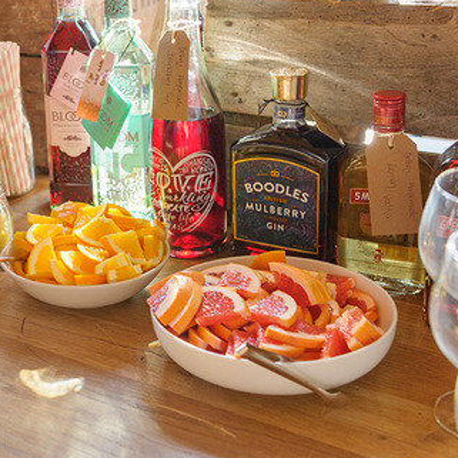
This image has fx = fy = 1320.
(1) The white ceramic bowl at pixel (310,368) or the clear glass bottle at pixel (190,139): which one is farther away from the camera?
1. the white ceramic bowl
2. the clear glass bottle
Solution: 2.
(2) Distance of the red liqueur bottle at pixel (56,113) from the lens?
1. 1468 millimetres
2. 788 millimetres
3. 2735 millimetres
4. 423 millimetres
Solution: 1.
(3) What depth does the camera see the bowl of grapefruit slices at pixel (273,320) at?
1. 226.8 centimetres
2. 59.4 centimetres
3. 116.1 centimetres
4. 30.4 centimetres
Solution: 3.
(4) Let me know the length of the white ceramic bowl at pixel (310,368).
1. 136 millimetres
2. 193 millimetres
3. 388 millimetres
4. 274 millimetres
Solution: 2.
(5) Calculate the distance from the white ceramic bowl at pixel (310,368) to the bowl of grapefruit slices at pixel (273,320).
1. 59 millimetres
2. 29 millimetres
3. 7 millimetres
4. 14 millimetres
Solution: 1.
